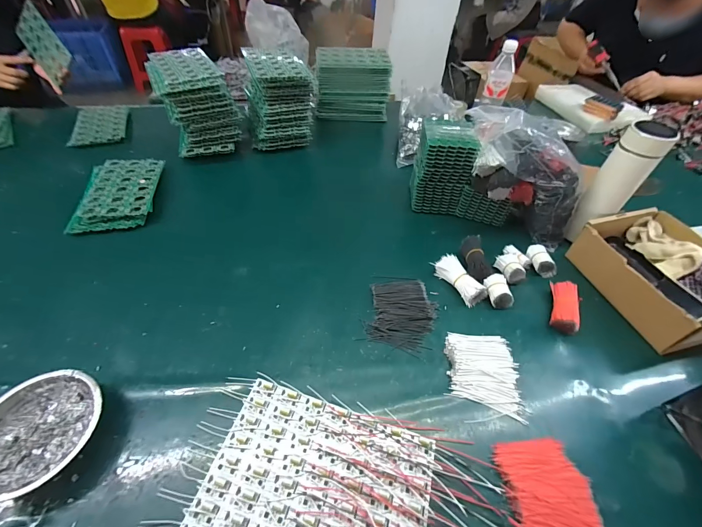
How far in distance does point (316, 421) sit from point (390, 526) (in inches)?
5.25

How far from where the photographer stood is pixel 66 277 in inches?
21.42

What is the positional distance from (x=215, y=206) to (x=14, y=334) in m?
0.52

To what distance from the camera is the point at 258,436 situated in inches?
15.08

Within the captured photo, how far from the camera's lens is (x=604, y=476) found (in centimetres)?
37.3

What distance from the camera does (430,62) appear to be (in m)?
1.61

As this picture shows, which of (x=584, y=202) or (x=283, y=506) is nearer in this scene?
(x=283, y=506)

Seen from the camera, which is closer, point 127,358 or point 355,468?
point 355,468

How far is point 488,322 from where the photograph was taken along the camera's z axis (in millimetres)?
515

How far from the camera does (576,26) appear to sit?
113.6 centimetres

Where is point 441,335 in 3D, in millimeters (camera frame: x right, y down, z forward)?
(141, 112, 491)

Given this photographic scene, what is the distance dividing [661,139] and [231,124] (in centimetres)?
79.0

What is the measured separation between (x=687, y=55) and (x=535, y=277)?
108.2 centimetres

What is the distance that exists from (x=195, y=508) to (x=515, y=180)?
651mm

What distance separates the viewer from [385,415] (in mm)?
408

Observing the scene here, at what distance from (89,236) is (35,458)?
0.38 metres

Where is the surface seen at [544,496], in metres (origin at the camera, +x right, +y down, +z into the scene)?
(0.214, 0.257, 0.350)

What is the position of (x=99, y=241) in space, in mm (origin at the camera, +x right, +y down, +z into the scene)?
(-480, -43, 596)

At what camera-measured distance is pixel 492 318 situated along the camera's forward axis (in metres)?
0.52

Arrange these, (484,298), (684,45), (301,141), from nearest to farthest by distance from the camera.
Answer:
(484,298)
(301,141)
(684,45)

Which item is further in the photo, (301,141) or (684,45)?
(684,45)

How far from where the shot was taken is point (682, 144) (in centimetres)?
93.5

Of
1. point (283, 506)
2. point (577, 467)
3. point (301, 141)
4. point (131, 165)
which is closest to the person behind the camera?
point (283, 506)
